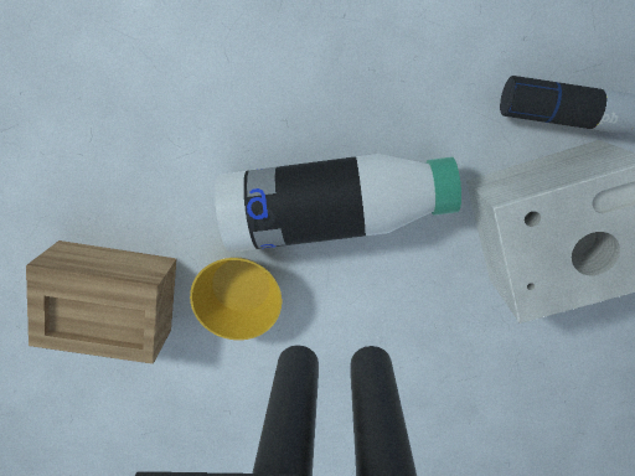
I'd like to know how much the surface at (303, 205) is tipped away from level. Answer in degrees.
15°.
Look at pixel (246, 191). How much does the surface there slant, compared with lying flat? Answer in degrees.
44°.
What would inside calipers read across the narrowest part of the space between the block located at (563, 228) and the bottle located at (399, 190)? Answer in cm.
1 centimetre.
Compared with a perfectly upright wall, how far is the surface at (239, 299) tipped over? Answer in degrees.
90°.
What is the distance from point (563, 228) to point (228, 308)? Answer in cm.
20 centimetres.
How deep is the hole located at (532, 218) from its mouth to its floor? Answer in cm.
1 centimetre.
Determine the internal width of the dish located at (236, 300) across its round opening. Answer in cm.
5 centimetres.
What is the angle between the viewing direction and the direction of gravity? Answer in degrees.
21°.
